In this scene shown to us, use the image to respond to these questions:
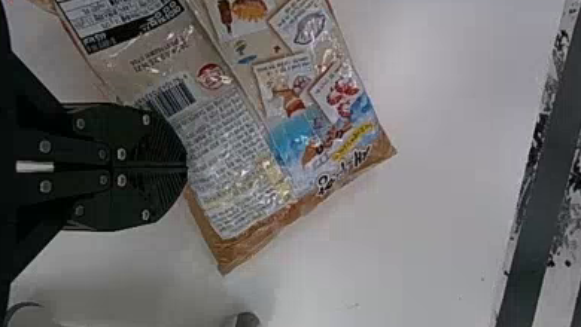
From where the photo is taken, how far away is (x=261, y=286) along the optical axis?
0.265 metres

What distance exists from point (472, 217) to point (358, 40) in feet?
0.801

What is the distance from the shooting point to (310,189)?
0.250m

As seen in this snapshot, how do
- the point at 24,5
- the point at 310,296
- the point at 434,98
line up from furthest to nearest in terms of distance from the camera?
1. the point at 434,98
2. the point at 310,296
3. the point at 24,5

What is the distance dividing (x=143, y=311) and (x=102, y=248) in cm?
5.4

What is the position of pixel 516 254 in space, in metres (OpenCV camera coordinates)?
(1.185, 0.483, 1.700)

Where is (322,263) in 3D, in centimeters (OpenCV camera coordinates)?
(2.8, 9.0, 29.0)

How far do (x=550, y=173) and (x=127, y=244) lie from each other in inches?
87.46

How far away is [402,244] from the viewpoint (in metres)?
0.331

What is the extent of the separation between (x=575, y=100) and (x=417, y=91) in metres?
2.189

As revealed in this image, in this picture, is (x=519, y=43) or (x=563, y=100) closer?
(x=519, y=43)

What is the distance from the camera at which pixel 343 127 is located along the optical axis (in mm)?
250

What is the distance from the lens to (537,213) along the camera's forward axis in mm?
1764

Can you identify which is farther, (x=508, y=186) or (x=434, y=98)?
(x=508, y=186)

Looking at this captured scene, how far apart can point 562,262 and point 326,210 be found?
7.551ft

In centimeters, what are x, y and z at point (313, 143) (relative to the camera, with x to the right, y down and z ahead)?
(1.7, -1.5, 24.1)

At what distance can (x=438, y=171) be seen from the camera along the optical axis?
1.142ft

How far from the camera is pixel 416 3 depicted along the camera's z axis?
12.82 inches

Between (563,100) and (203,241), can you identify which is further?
(563,100)

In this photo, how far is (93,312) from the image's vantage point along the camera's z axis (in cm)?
21.2

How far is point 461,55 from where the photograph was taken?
0.356 meters

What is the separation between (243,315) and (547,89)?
213.5 cm

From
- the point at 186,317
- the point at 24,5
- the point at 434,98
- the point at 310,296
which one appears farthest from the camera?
the point at 434,98
